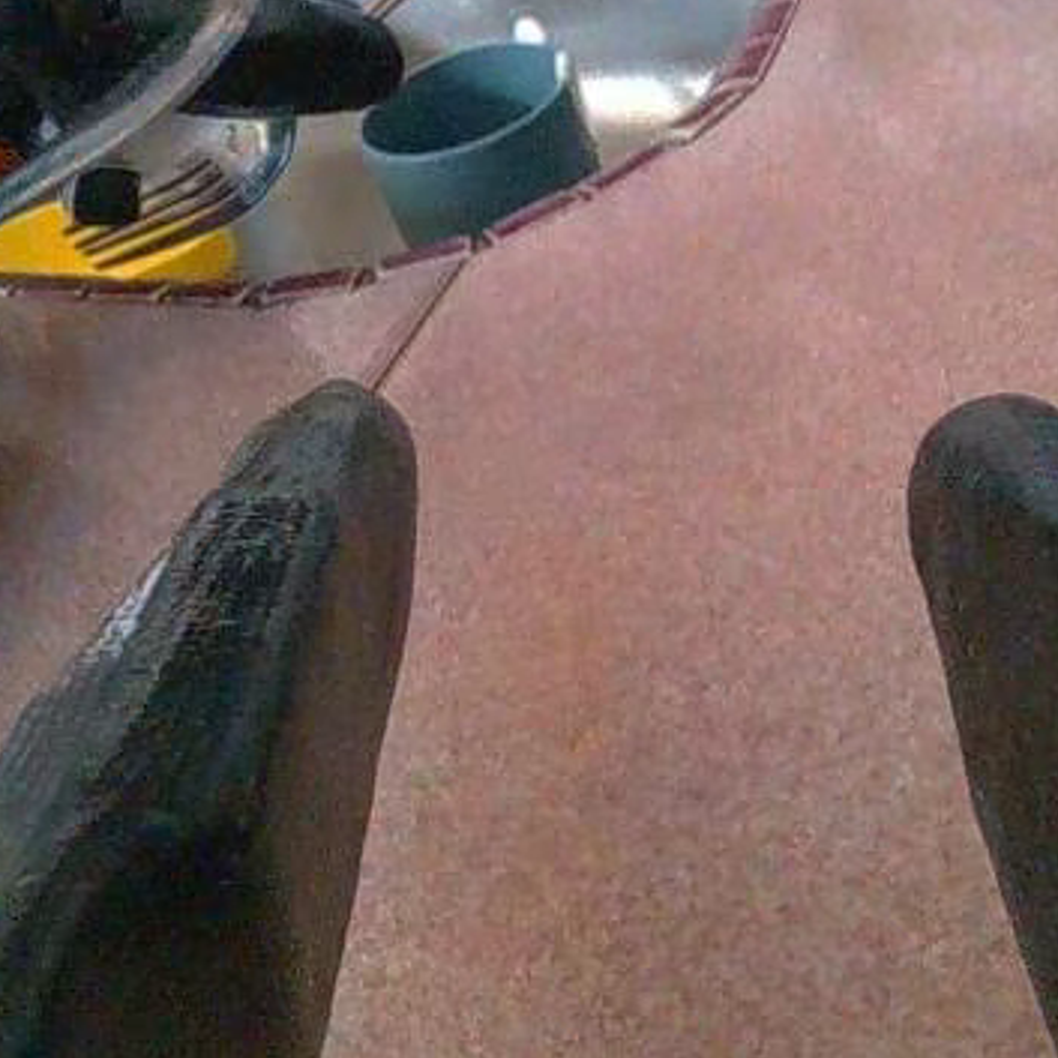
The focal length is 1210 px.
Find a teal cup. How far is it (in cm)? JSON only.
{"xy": [466, 106], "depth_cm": 45.7}
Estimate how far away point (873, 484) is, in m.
0.150
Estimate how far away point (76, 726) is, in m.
0.061
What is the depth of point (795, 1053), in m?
0.105
